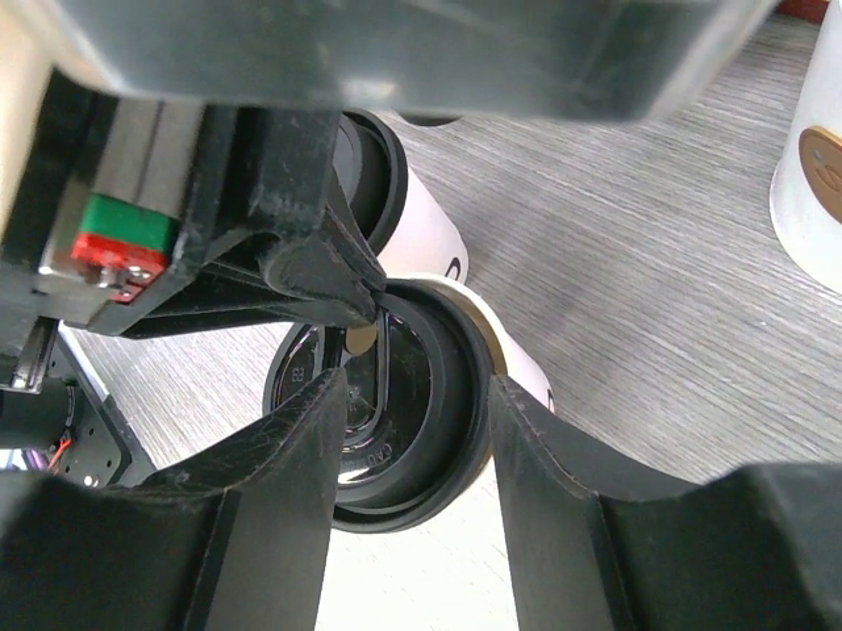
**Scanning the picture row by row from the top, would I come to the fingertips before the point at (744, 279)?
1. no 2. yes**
1.

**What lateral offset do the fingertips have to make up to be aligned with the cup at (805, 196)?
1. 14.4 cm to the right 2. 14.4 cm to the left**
1.

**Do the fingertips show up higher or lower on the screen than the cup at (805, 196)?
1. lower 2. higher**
1.

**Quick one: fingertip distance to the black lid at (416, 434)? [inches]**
0.8 in

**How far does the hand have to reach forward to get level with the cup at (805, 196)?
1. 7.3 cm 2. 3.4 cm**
1.

